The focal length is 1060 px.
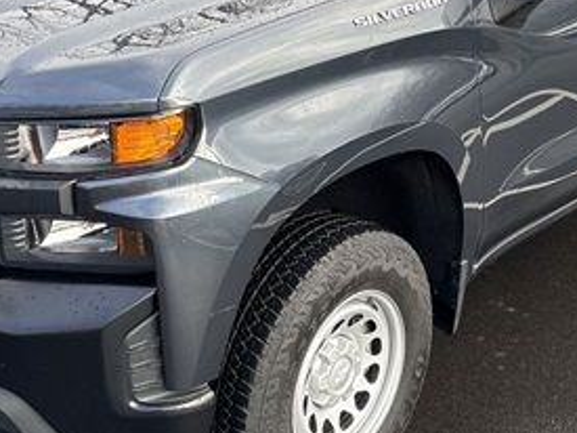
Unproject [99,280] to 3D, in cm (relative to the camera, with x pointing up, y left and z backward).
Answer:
(-14, 41, -236)

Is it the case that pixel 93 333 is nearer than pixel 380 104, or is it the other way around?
pixel 93 333

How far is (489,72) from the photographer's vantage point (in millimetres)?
3154

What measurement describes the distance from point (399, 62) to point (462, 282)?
0.79 meters

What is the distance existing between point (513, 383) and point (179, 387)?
1628 mm

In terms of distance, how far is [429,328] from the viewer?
313cm

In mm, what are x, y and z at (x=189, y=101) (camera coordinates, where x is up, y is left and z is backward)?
(250, 215, -2311)

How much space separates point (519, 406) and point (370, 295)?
934 mm

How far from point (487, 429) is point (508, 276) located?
125 centimetres

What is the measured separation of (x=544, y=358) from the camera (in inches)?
152

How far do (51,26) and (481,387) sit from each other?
1955 mm

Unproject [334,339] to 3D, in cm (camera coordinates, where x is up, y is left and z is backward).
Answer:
(-33, -12, -291)

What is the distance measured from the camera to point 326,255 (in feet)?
8.88

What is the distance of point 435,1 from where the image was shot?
117 inches

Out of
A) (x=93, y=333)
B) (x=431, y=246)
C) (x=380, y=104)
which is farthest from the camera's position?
(x=431, y=246)

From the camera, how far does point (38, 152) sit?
232 centimetres

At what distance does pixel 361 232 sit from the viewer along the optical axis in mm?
2840

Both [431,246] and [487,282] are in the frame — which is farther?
[487,282]

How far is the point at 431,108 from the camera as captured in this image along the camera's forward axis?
9.59 feet

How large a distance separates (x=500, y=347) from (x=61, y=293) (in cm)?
207

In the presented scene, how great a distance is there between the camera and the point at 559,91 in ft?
11.5

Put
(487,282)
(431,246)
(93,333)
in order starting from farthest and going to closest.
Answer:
1. (487,282)
2. (431,246)
3. (93,333)

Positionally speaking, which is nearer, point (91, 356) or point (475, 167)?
point (91, 356)
